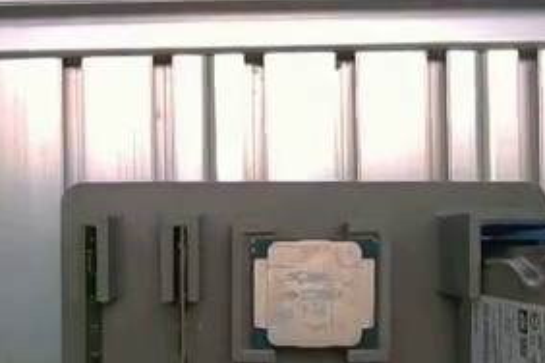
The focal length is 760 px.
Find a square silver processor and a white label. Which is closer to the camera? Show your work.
Square silver processor: pixel (312, 284), depth ~ 30.8 cm
White label: pixel (513, 333), depth ~ 25.5 cm
Comparison: 25.5 < 30.8
Closer to the camera: white label
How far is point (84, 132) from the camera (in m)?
0.332
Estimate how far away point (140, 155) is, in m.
0.331
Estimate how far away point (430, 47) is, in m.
0.330
